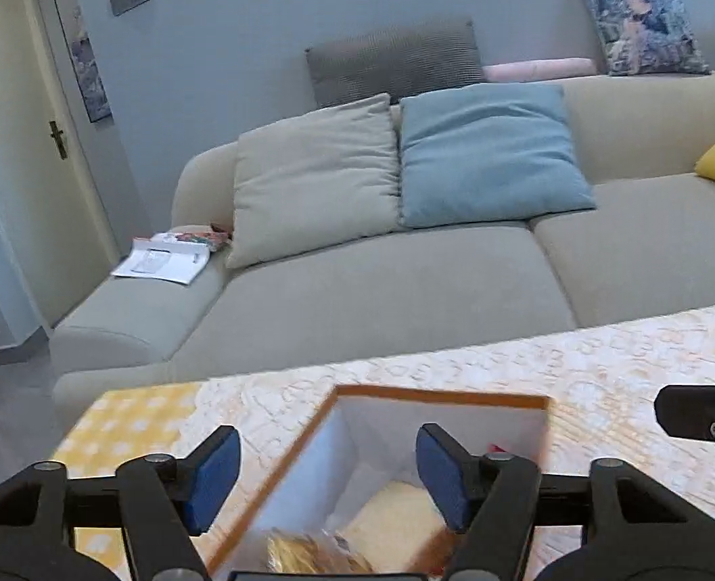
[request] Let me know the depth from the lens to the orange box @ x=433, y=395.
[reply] Around 443 millimeters.
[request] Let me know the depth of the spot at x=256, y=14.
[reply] Around 1367 millimeters.
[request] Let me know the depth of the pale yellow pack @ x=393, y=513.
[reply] Around 412 millimeters.
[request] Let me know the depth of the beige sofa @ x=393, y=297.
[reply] Around 870 millimeters.
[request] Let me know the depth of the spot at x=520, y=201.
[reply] Around 1020 millimeters.
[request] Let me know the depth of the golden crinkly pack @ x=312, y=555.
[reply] Around 317 millimeters.
